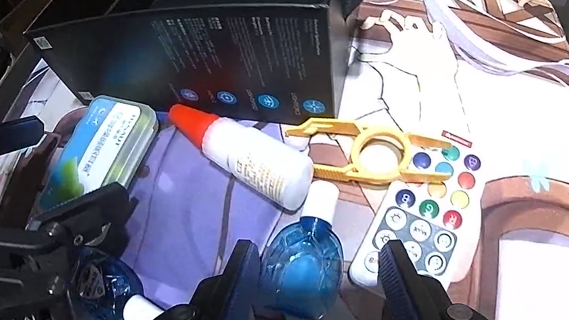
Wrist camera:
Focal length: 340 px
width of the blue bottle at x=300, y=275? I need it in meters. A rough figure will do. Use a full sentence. The span of the blue bottle at x=300, y=275 from edge to edge is 0.03 m.
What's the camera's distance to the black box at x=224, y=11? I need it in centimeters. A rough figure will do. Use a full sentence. The camera is separated from the black box at x=224, y=11 by 11 cm.
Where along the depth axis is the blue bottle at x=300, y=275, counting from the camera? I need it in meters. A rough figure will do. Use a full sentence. The range from the camera to the blue bottle at x=300, y=275 is 0.11 m.
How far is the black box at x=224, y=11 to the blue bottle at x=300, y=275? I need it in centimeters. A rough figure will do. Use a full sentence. The distance separating the black box at x=224, y=11 and the blue bottle at x=300, y=275 is roughly 10 cm.
